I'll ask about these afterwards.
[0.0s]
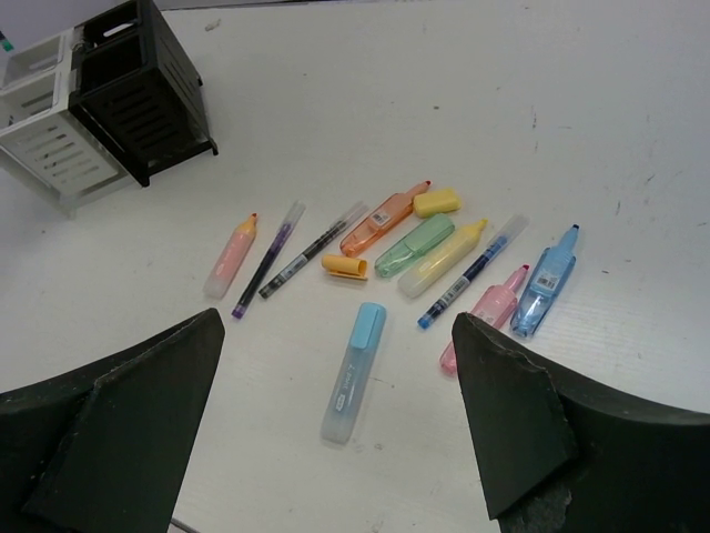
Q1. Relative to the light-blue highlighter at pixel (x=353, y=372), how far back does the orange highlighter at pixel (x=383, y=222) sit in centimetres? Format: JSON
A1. {"estimate_cm": 6.6}

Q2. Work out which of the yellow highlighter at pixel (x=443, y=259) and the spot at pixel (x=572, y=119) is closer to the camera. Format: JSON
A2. {"estimate": "yellow highlighter at pixel (x=443, y=259)"}

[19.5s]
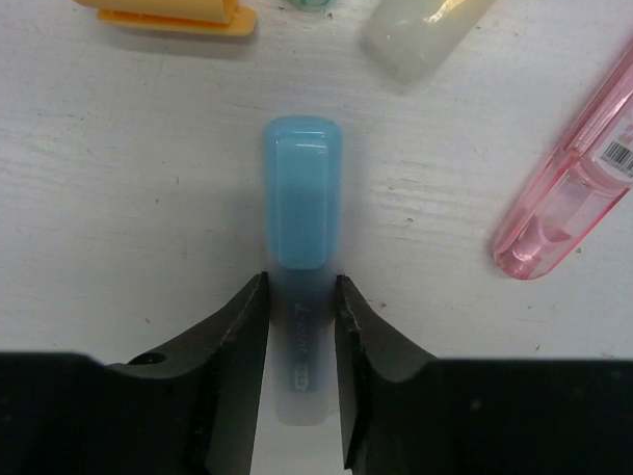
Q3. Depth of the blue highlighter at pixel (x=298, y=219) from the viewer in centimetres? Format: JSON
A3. {"estimate_cm": 12.4}

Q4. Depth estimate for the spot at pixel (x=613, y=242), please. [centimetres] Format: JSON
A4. {"estimate_cm": 14.4}

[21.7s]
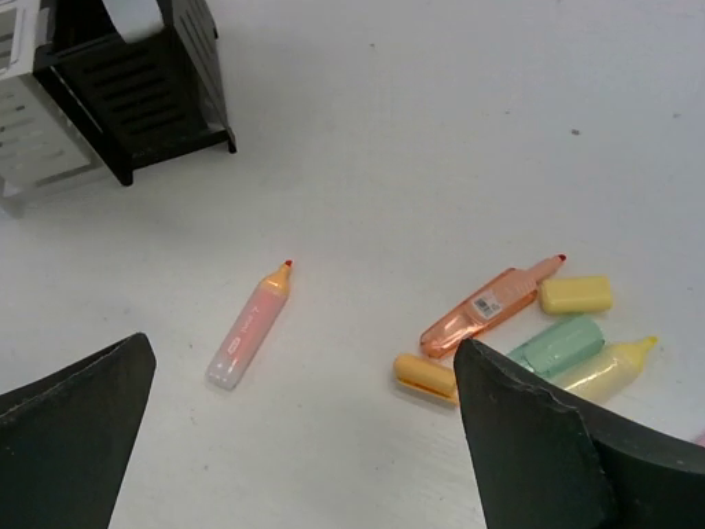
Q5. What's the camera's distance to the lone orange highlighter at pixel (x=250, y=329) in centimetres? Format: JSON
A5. {"estimate_cm": 37.3}

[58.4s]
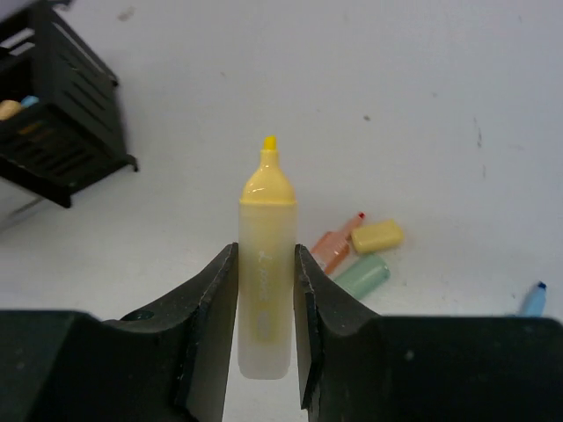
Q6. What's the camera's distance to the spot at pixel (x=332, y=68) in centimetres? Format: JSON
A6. {"estimate_cm": 41.3}

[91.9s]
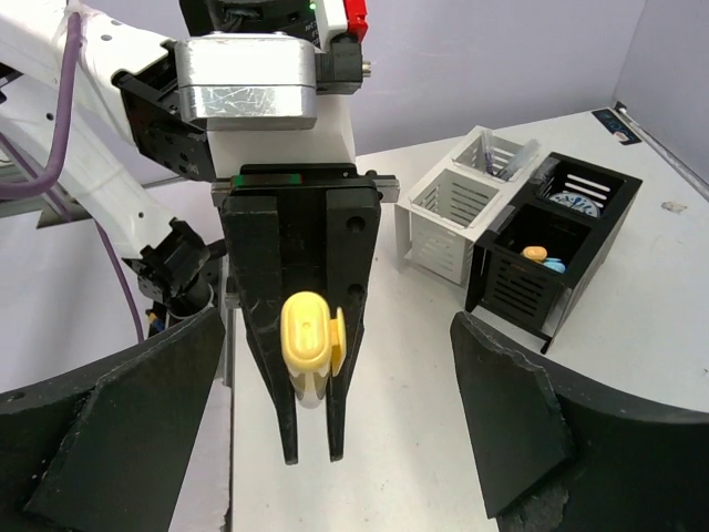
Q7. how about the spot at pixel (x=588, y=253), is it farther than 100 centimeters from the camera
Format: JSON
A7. {"estimate": false}

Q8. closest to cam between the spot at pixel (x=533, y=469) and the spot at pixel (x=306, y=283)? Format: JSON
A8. {"estimate": "spot at pixel (x=533, y=469)"}

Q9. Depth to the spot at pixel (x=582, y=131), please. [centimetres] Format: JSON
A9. {"estimate_cm": 76.4}

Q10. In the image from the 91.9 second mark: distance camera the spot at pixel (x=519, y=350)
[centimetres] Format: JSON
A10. {"estimate_cm": 10.7}

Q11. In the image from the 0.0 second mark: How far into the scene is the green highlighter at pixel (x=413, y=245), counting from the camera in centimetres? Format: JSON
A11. {"estimate_cm": 40.6}

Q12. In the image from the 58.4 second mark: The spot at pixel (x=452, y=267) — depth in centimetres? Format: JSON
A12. {"estimate_cm": 29.1}

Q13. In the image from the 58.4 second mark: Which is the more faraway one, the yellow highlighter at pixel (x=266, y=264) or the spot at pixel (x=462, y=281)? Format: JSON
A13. {"estimate": "spot at pixel (x=462, y=281)"}

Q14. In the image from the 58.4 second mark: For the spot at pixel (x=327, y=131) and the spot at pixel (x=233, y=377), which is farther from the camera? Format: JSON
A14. {"estimate": "spot at pixel (x=327, y=131)"}

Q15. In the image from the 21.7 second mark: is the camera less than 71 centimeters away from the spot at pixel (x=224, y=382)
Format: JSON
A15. {"estimate": true}

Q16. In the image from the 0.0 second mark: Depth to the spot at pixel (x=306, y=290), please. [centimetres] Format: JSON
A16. {"estimate_cm": 42.3}

